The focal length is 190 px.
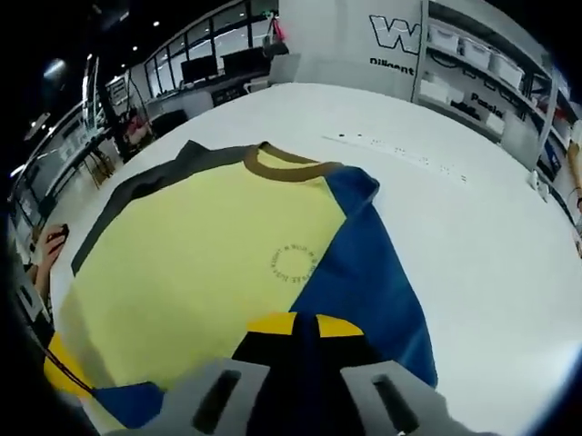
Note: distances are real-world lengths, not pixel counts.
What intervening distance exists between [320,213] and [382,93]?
0.902 meters

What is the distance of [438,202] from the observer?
194 mm

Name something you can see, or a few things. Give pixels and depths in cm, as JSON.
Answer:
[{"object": "brown collar", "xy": [276, 163], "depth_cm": 23.1}, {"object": "small printed circle", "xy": [293, 264], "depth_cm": 14.6}]

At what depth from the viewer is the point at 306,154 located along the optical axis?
0.834 ft

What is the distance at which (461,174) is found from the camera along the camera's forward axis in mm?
240

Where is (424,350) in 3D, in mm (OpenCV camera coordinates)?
(78, 80, 86)

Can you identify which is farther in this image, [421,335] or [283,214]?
[283,214]

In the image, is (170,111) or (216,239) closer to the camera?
(216,239)

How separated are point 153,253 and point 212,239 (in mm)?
71

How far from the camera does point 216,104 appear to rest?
60.19 inches

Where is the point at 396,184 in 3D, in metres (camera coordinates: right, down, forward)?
(0.114, -0.052, 0.212)

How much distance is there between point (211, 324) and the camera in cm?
11.3

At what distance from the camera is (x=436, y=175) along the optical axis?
23.0cm

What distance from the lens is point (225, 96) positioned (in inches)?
61.40

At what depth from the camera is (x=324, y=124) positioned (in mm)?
333

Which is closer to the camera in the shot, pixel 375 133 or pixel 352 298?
pixel 352 298

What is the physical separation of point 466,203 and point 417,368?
0.232m

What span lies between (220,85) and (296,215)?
6.836 ft
